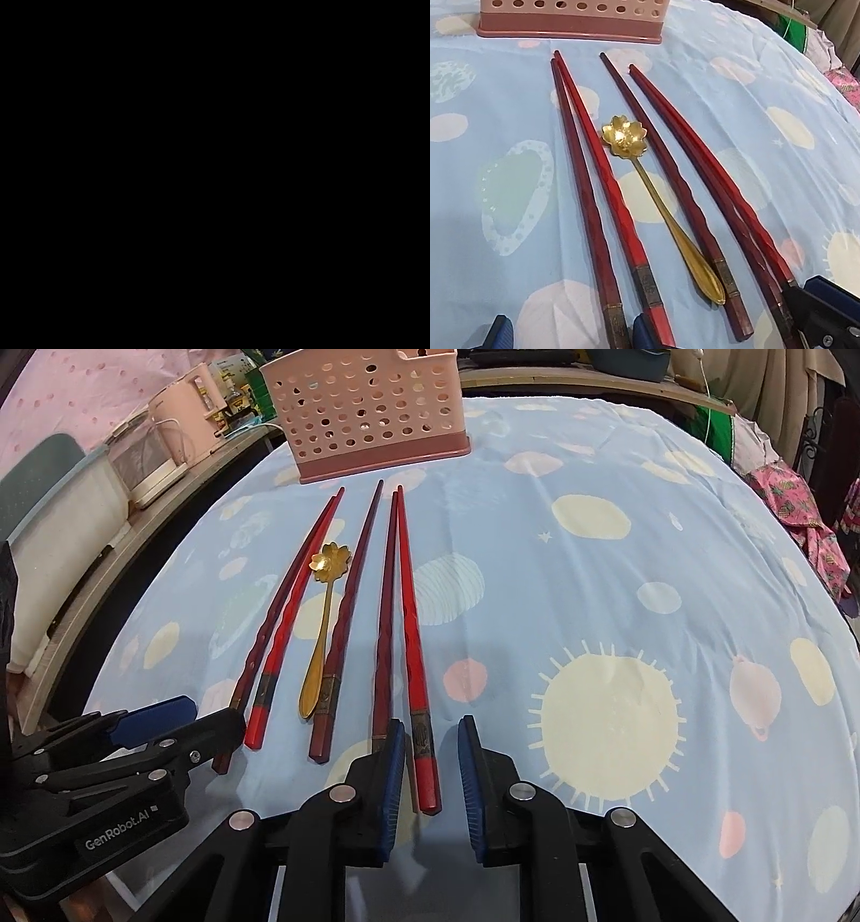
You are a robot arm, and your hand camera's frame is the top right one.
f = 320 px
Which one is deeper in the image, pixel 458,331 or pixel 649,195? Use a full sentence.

For pixel 649,195 versus pixel 458,331, the deeper object is pixel 649,195.

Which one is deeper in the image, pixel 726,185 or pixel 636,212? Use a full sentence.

For pixel 636,212 versus pixel 726,185, the deeper object is pixel 726,185.

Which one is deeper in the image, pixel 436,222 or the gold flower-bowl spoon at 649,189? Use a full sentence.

For the gold flower-bowl spoon at 649,189 versus pixel 436,222, the deeper object is the gold flower-bowl spoon at 649,189.

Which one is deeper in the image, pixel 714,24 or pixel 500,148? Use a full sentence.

For pixel 500,148 versus pixel 714,24, the deeper object is pixel 714,24.

